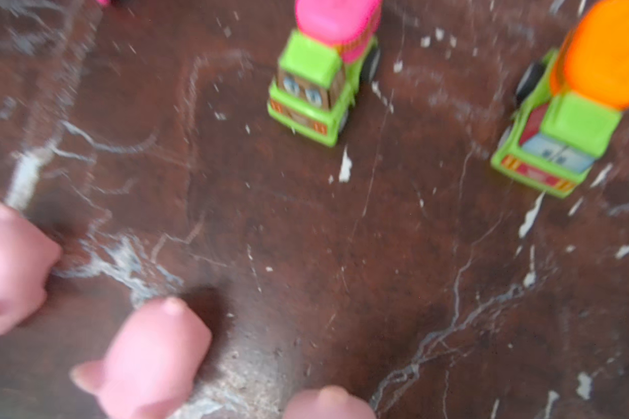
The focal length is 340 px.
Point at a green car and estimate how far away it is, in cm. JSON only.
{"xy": [313, 91], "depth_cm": 11.7}
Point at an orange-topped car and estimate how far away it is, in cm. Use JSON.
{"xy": [576, 91], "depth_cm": 10.4}
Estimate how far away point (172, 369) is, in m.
0.117
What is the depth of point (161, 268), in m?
0.144
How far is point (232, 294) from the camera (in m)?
0.140
